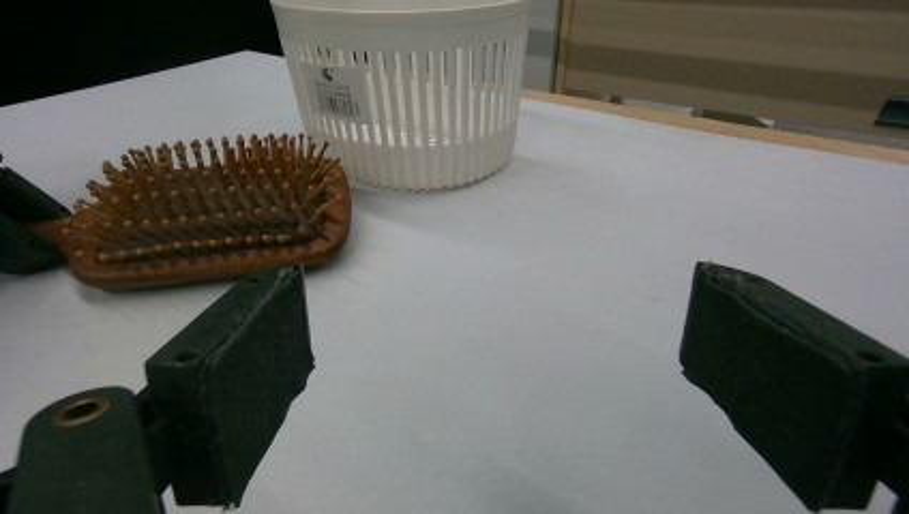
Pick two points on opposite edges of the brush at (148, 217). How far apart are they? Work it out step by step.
Physical size ≈ 15.1 cm
Opposite edges: (39, 231), (348, 192)
Size in the image = √((348 - 39)² + (231 - 192)²) = 311 px
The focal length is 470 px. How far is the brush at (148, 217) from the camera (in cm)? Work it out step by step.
Depth = focal length · physical size / size in the image = 470 · 15.1 / 311 = 22.8 cm
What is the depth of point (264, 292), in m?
0.080
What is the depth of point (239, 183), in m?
0.232
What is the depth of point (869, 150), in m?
0.374
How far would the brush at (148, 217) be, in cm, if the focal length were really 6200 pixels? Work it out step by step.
Depth = focal length · physical size / size in the image = 6200 · 15.1 / 311 = 301.0 cm
